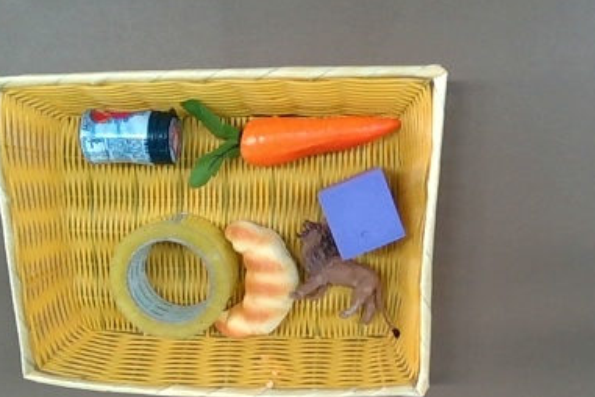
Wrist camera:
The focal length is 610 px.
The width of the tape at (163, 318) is 4.6 in.
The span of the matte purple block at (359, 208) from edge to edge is 2.3 in.
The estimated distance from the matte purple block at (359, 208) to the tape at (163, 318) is 8.5 in.
